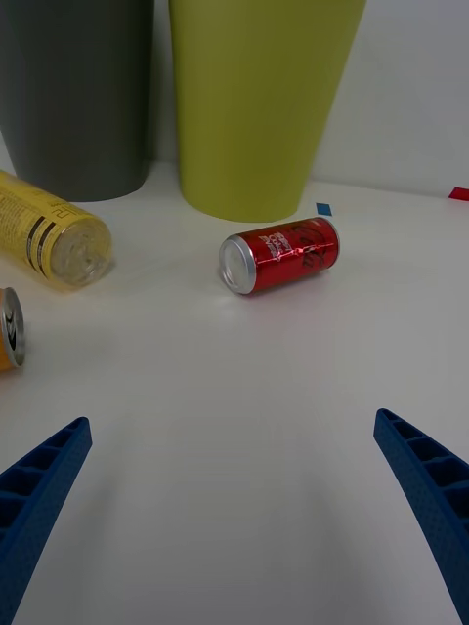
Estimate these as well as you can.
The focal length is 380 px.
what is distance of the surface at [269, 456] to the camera 22.6 cm
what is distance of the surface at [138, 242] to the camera 39.4 cm
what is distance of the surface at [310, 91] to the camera 36.6 cm
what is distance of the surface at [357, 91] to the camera 51.4 cm
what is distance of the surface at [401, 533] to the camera 20.0 cm
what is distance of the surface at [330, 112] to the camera 53.2 cm
